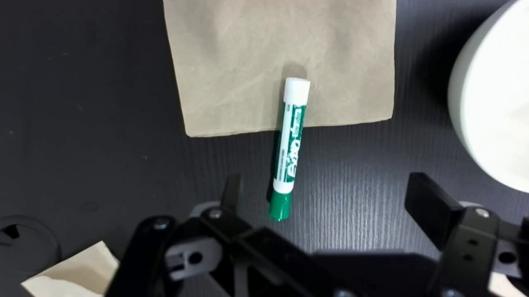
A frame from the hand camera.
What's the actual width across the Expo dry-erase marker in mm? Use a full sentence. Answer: To fit around the Expo dry-erase marker, the fingers should spread 17 millimetres.
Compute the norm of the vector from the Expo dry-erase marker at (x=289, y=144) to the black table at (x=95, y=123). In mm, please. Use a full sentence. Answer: The direct distance between the Expo dry-erase marker and the black table works out to 160 millimetres.
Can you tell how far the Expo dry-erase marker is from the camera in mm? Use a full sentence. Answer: The distance from the camera to the Expo dry-erase marker is 228 millimetres.
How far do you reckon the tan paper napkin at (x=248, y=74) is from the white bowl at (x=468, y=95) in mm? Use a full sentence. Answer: Measured point to point, the tan paper napkin and the white bowl are 143 millimetres apart.
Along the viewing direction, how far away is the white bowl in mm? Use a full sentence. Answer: Measured from the camera, the white bowl is 175 millimetres away.
